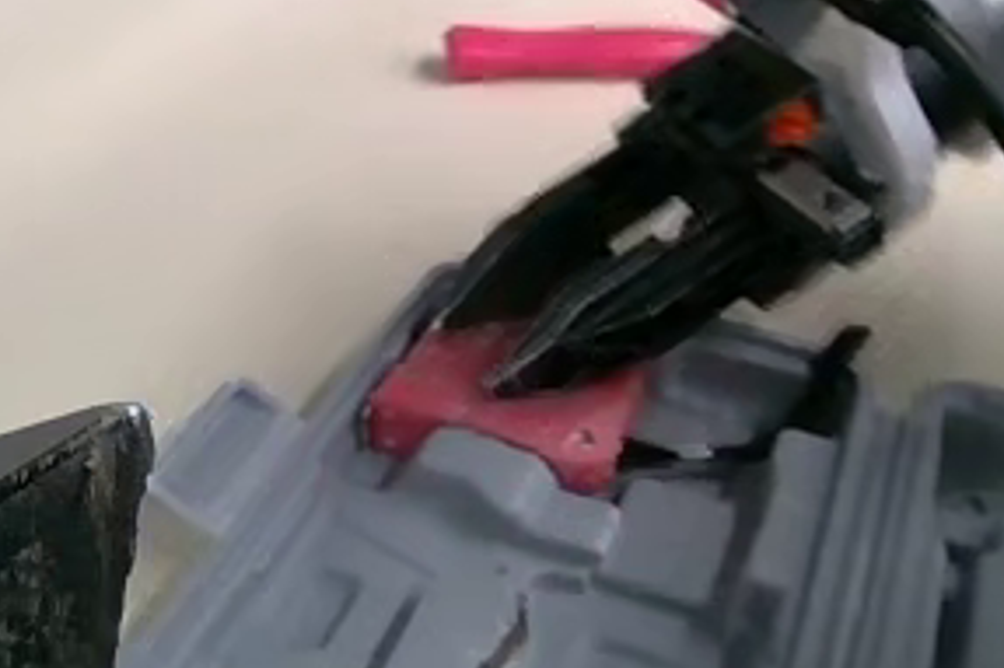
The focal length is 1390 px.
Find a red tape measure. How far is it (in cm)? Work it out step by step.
Position in the image: (491, 400)
Edges: (382, 380), (633, 425)
Apparent size = √((633 - 382)² + (425 - 380)²) = 255 px
Physical size ≈ 5.9 cm
Distance from the camera = focal length · physical size / apparent size = 1390 · 5.9 / 255 = 32.2 cm
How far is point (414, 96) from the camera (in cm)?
47.2
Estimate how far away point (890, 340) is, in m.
0.367
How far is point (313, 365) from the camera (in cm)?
34.8
